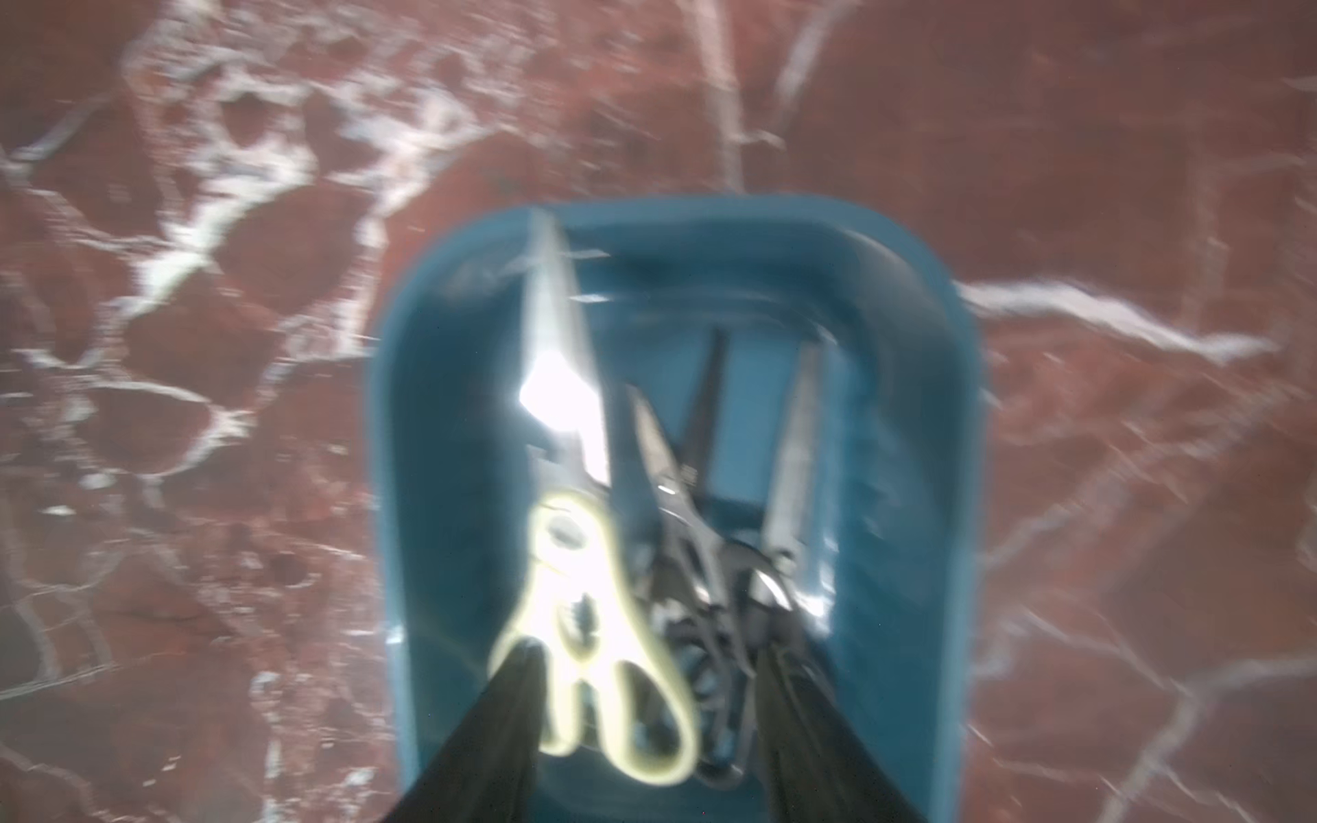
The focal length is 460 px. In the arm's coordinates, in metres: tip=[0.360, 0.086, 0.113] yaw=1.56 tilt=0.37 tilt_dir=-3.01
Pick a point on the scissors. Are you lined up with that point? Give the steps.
Scissors: pixel (578, 573)
Where the gripper would land: (663, 517)
Error right in the image ≈ -0.026 m
Error up in the image ≈ -0.006 m
Image right, in the arm's axes = (cos(yaw), sin(yaw)) = (cos(1.56), sin(1.56)) = (0.011, 1.000)
Image up, in the arm's axes = (-sin(yaw), cos(yaw)) = (-1.000, 0.011)
Move = error right × image right + error up × image up = -0.026 × (0.011, 1.000) + (-0.006) × (-1.000, 0.011) = (0.006, -0.026) m
Target = tip + move = (0.360, 0.086) + (0.006, -0.026) = (0.366, 0.060) m
Length of the move = √(0.006² + (-0.026)²) = 0.027 m
Lined up (within 0.02 m)? 0.027 ≥ 0.02, so no
